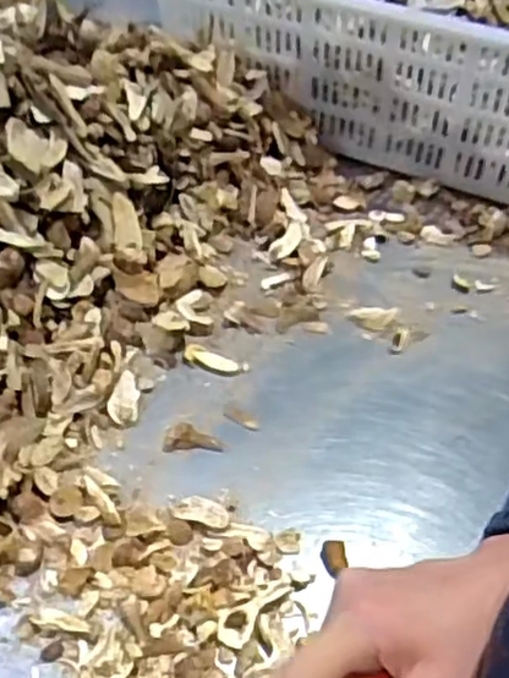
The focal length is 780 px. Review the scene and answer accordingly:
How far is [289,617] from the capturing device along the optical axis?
19.17 inches

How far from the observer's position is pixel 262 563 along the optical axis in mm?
513

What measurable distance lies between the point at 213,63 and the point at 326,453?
1.481 ft

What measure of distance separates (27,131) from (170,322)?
0.638ft

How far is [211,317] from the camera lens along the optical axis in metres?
0.693

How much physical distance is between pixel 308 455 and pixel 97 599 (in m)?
0.192

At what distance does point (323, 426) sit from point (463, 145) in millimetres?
377

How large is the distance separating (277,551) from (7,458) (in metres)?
0.199

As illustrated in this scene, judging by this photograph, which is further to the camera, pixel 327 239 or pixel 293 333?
pixel 327 239

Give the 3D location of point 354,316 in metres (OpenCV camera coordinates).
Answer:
(0.090, -0.019, 0.713)

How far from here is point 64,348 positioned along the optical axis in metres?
0.634

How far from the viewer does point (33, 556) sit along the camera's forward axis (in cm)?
50.7

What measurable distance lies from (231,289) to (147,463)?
213 millimetres

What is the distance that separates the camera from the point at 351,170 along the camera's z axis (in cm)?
88.6

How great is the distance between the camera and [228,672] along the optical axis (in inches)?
18.07

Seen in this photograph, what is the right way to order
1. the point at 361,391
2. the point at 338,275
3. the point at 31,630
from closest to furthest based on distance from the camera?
the point at 31,630 → the point at 361,391 → the point at 338,275

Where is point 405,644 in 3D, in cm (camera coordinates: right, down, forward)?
(6.3, 12.8, 31.9)

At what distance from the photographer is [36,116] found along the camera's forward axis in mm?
670

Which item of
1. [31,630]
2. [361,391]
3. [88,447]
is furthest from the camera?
[361,391]

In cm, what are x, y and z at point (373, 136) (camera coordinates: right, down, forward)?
(13.1, -21.9, 87.5)

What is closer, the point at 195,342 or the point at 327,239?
the point at 195,342

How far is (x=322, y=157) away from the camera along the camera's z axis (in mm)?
870

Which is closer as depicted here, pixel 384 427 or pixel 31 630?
pixel 31 630
